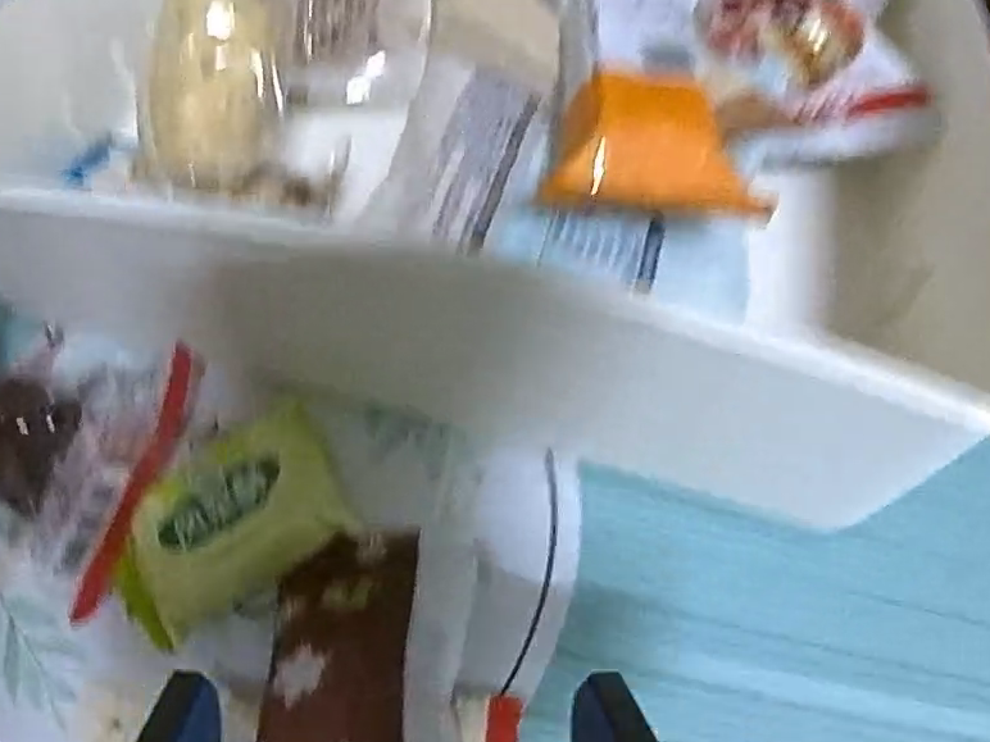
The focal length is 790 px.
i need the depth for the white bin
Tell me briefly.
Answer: Approximately 192 mm.
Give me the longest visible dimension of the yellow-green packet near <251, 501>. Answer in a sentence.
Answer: It's 66 mm long.
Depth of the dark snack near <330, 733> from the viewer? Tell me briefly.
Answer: About 158 mm.
